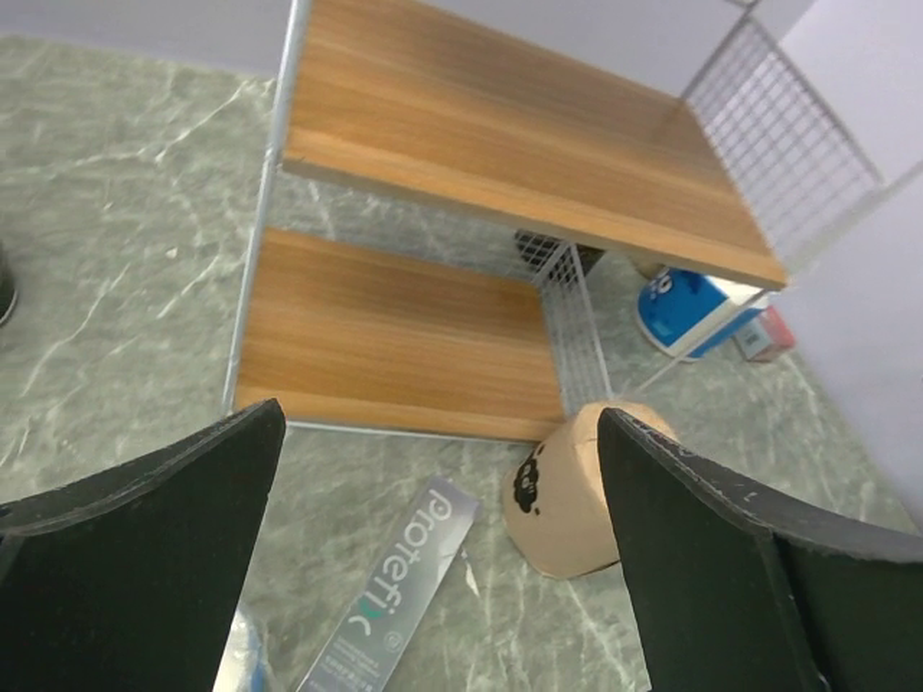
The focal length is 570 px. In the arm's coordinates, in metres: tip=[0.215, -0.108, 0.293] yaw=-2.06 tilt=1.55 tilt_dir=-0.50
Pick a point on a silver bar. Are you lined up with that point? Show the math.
Silver bar: at (286, 68)
Going straight down, the gripper lands at: (271, 628)
Offset right in the image ≈ -0.073 m (measured parallel to the ground, though from here the point appears right of the landing spot)
Offset up in the image ≈ 0.192 m
Image right, in the arm's axes = (cos(yaw), sin(yaw)) = (cos(-2.06), sin(-2.06)) = (-0.470, -0.883)
Image up, in the arm's axes = (-sin(yaw), cos(yaw)) = (0.883, -0.470)
Move = offset right * image right + offset up * image up = -0.073 * (-0.470, -0.883) + 0.192 * (0.883, -0.470) = (0.204, -0.026) m
Goal = tip + move = (0.215, -0.108) + (0.204, -0.026) = (0.419, -0.134) m
Distance to move = sqrt(0.204^2 + (-0.026)^2) = 0.206 m
Lined up (within 0.02 m)? 0.206 >= 0.02, so no
